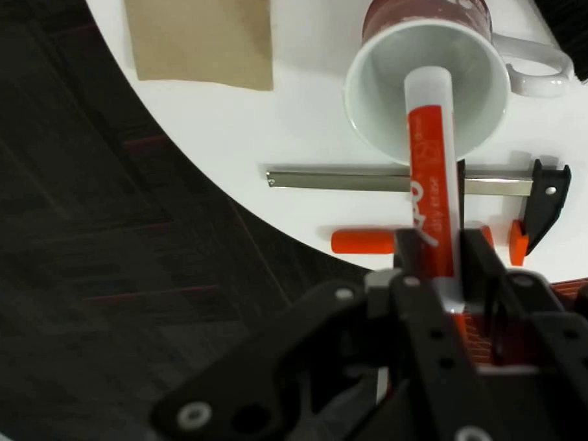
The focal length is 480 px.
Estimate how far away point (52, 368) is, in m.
2.281
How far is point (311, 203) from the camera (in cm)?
45.7
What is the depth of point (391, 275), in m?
0.143
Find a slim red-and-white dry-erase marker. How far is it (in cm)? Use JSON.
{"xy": [429, 96], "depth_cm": 17.4}
